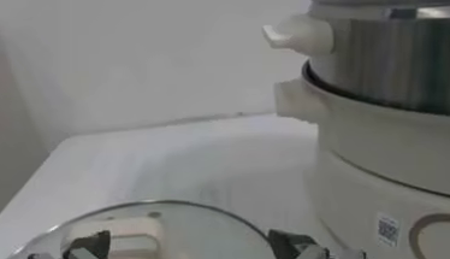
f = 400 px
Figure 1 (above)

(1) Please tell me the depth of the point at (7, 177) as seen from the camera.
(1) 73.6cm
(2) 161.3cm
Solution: 1
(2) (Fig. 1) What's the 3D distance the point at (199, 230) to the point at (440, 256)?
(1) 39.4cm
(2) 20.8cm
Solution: 2
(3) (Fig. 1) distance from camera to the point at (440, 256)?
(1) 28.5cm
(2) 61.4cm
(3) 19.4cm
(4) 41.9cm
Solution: 1
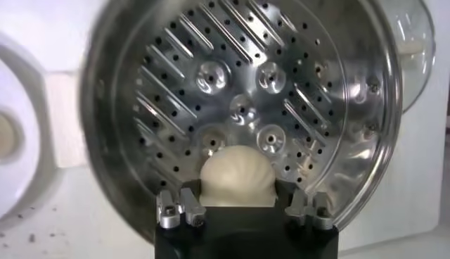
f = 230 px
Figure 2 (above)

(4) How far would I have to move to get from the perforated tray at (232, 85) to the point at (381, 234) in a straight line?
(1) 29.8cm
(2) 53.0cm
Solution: 2
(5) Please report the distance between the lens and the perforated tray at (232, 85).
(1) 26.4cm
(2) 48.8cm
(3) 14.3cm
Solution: 1
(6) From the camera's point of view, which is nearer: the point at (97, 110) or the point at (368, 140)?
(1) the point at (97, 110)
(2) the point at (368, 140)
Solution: 1
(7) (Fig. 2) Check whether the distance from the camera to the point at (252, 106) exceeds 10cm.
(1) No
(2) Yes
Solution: 2
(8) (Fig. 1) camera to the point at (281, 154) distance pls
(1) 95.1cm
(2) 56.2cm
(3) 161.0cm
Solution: 2
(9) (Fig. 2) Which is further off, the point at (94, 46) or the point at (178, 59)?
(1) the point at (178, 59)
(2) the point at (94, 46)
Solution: 1
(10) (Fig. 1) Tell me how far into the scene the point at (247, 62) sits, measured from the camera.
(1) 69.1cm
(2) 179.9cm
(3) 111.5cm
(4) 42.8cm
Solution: 1
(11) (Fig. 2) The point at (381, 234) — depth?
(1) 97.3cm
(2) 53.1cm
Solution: 2
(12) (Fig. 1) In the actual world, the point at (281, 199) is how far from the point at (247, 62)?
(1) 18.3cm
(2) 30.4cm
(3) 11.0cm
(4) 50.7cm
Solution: 2
